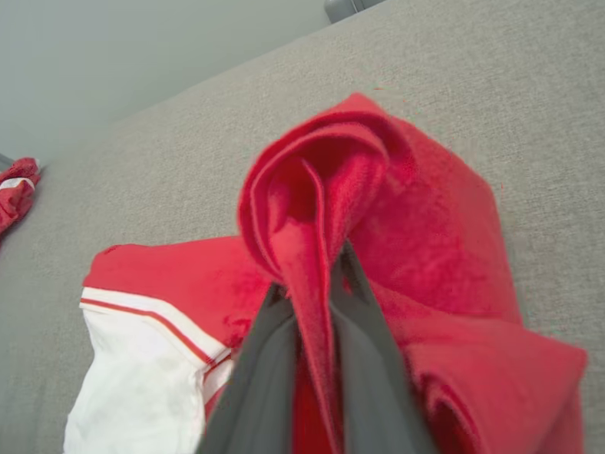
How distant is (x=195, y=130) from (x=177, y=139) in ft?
0.08

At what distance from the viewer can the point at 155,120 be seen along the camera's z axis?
1.445ft

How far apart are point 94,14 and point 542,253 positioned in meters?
0.75

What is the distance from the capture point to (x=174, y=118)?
1.376 ft

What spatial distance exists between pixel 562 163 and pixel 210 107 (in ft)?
1.04

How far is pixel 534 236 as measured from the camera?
0.19 meters

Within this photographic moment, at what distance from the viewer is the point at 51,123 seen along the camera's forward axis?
85.8 cm

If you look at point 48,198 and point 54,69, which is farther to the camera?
point 54,69

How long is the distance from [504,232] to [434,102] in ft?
0.34

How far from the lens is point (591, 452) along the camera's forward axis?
14.5 centimetres

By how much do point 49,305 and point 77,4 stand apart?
0.53m

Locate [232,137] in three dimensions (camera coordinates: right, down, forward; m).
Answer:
(-0.064, -0.082, 0.342)

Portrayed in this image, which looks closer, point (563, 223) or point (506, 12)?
point (563, 223)

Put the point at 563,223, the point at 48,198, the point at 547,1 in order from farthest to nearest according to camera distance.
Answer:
the point at 48,198
the point at 547,1
the point at 563,223

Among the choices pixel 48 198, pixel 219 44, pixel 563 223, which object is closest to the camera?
pixel 563 223

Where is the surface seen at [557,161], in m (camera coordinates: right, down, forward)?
(0.135, -0.035, 0.197)

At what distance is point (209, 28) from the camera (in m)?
0.64

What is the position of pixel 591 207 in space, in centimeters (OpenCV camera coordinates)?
(14.1, -0.9, 18.0)

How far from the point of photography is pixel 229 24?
2.084 ft

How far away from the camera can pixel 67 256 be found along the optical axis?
0.39m

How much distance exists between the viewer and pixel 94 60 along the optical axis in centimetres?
70.9

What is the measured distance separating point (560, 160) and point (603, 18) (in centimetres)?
11.1

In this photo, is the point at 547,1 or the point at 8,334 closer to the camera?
the point at 547,1
